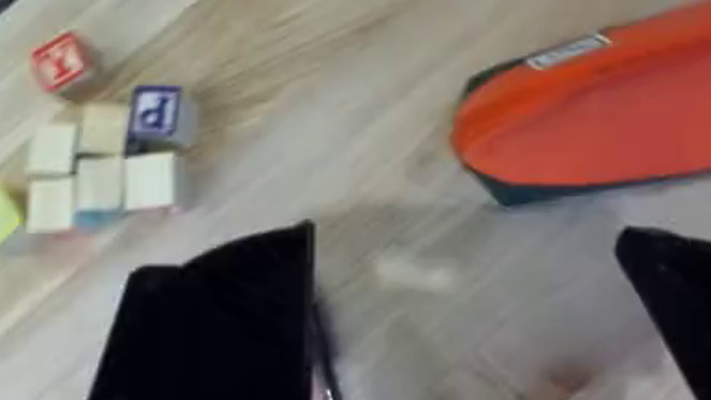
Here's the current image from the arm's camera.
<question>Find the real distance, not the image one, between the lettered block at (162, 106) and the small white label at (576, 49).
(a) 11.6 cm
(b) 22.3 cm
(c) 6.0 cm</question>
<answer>b</answer>
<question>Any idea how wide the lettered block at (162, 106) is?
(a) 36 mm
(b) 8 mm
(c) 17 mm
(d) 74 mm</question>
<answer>a</answer>
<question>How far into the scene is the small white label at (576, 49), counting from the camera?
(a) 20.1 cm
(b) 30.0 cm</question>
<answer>b</answer>
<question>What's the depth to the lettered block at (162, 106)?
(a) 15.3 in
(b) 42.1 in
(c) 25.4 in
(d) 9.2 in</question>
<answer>a</answer>
